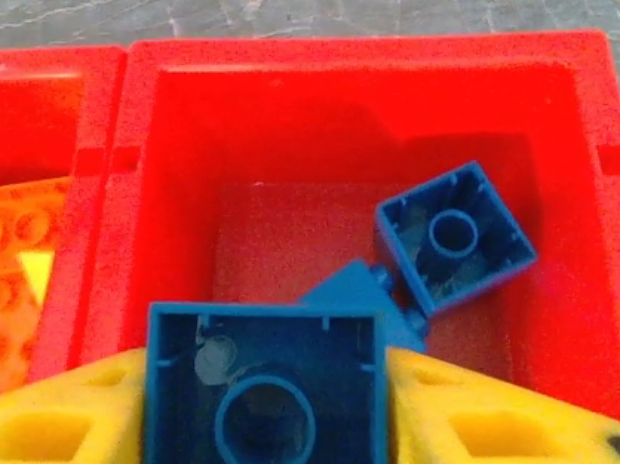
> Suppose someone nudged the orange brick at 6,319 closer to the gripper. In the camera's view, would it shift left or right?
right
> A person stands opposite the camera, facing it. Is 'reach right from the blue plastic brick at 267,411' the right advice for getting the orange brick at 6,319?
yes
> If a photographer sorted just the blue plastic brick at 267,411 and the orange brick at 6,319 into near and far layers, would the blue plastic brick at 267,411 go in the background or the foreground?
the foreground
